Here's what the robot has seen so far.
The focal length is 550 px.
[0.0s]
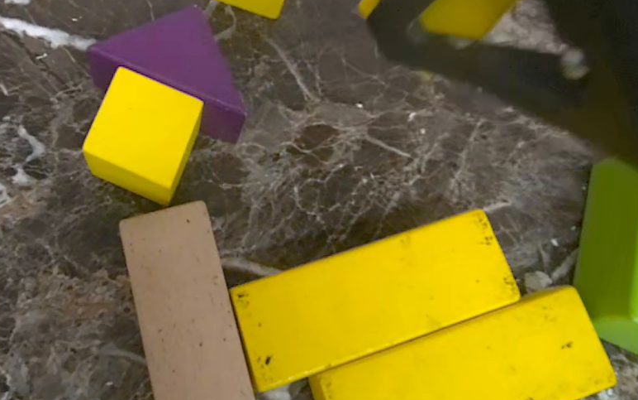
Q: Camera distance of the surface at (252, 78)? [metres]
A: About 0.212 m.
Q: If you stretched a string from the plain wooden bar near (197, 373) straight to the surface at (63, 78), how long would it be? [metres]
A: About 0.109 m.
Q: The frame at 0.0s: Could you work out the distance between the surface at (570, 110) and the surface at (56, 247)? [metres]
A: 0.151 m
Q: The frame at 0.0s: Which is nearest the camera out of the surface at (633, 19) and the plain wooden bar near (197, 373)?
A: The closer one is the surface at (633, 19).
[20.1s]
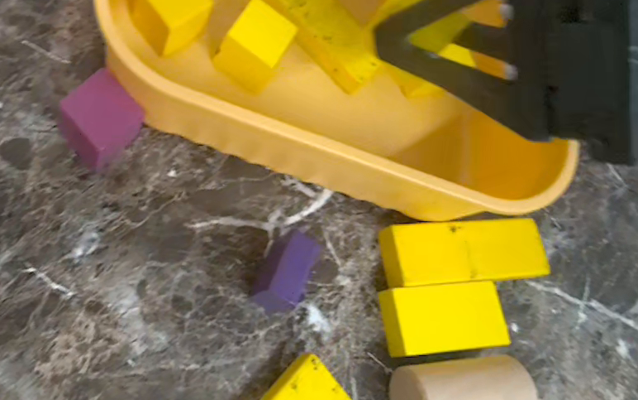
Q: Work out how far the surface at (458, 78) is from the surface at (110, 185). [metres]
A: My estimate is 0.166 m.
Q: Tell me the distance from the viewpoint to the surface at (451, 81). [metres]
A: The depth is 0.246 m.
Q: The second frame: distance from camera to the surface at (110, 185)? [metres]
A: Around 0.267 m.
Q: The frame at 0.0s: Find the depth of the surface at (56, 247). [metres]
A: It's 0.178 m away.
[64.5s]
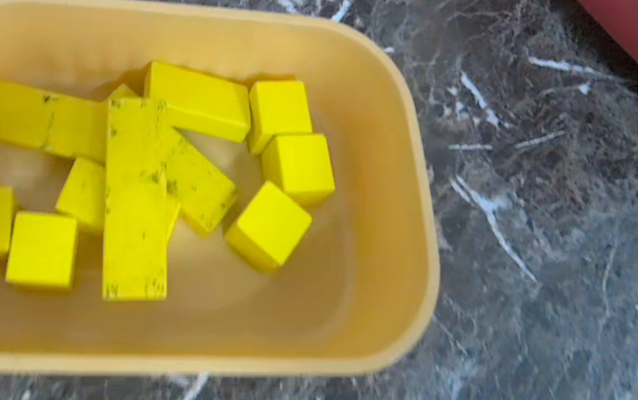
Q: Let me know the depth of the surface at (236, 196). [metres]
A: That's 0.302 m.
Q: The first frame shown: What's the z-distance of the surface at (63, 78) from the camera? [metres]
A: The camera is 0.191 m from the surface at (63, 78).
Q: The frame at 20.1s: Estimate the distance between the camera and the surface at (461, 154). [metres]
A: 0.361 m, roughly.
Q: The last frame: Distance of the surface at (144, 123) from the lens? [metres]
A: 0.260 m, roughly.
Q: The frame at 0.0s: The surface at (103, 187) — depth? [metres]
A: Depth: 0.187 m.
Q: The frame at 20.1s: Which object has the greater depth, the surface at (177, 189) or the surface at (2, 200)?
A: The surface at (177, 189) is farther.
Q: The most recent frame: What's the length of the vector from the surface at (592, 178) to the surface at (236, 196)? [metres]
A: I get 0.243 m.
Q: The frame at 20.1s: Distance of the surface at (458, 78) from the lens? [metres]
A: Around 0.243 m.
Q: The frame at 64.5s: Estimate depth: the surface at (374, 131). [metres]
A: I'd say 0.321 m.
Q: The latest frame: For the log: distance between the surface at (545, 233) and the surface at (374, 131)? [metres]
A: Somewhere around 0.134 m.
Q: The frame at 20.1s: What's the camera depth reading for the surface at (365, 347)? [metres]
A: Approximately 0.306 m.
